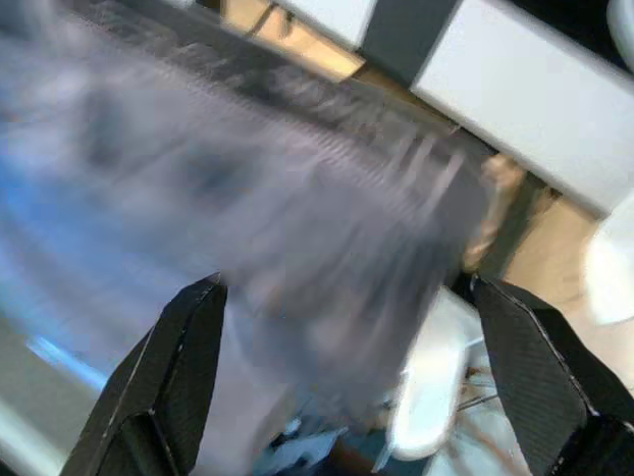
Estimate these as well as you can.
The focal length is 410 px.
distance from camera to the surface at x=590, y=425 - 6.7 centimeters
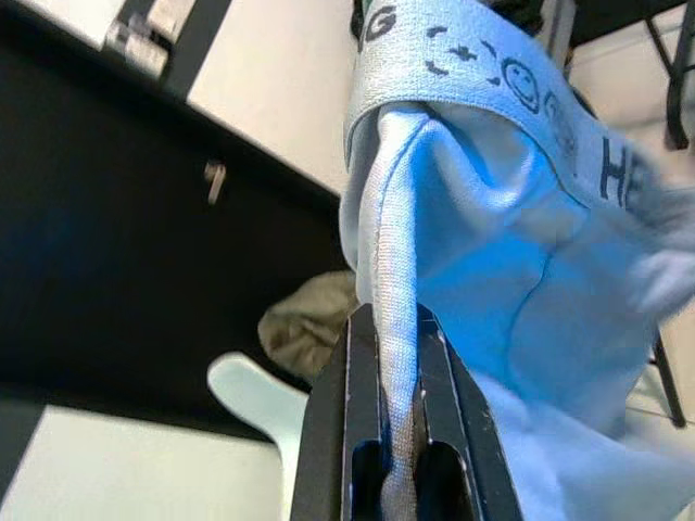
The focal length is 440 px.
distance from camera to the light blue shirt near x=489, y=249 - 13.0 centimeters
